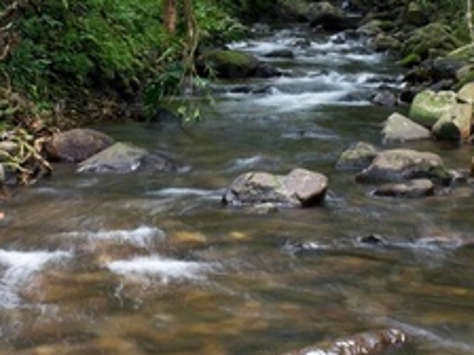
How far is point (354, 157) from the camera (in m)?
7.96
